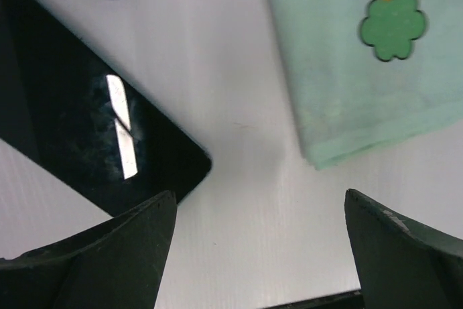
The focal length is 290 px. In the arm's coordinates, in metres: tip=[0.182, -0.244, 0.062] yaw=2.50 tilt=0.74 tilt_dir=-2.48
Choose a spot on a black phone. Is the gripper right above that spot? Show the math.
Black phone: at (76, 134)
Spot straight below the gripper: (241, 175)
Gap right in the picture ≈ -0.098 m
Gap up in the picture ≈ 0.032 m
Picture right, in the arm's axes = (cos(yaw), sin(yaw)) = (cos(2.50), sin(2.50)) = (-0.801, 0.598)
Picture up, in the arm's axes = (-sin(yaw), cos(yaw)) = (-0.598, -0.801)
Move = gap right · picture right + gap up · picture up = -0.098 · (-0.801, 0.598) + 0.032 · (-0.598, -0.801) = (0.059, -0.084) m
Goal = tip + move = (0.182, -0.244) + (0.059, -0.084) = (0.241, -0.328) m
Distance to move = √(0.059² + (-0.084)²) = 0.103 m
Lined up (within 0.02 m)? 0.103 ≥ 0.02, so no
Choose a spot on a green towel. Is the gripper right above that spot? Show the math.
Green towel: at (376, 88)
Spot straight below the gripper: (241, 175)
Gap right in the picture ≈ 0.094 m
Gap up in the picture ≈ 0.060 m
Picture right, in the arm's axes = (cos(yaw), sin(yaw)) = (cos(2.50), sin(2.50)) = (-0.801, 0.598)
Picture up, in the arm's axes = (-sin(yaw), cos(yaw)) = (-0.598, -0.801)
Move = gap right · picture right + gap up · picture up = 0.094 · (-0.801, 0.598) + 0.060 · (-0.598, -0.801) = (-0.111, 0.008) m
Goal = tip + move = (0.182, -0.244) + (-0.111, 0.008) = (0.071, -0.236) m
Distance to move = √((-0.111)² + 0.008²) = 0.111 m
Lined up (within 0.02 m)? 0.111 ≥ 0.02, so no
